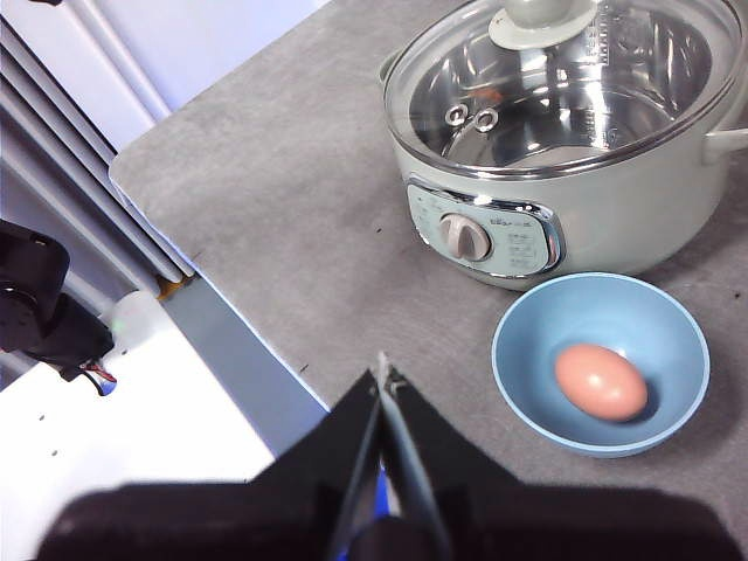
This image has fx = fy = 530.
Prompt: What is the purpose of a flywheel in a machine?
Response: A flywheel stores rotational energy and helps to keep the speed of the machine steady.

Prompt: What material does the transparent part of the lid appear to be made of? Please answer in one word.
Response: Glass

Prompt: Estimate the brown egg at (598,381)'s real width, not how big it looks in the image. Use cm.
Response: About 4.2 cm across.

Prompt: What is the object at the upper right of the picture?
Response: It is an electric cooking pot with a transparent lid.

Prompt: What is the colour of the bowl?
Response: Light blue

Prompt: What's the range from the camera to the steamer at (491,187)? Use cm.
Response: 32.7 cm from the camera.

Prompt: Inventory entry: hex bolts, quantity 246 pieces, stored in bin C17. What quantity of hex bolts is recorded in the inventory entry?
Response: 246 pieces

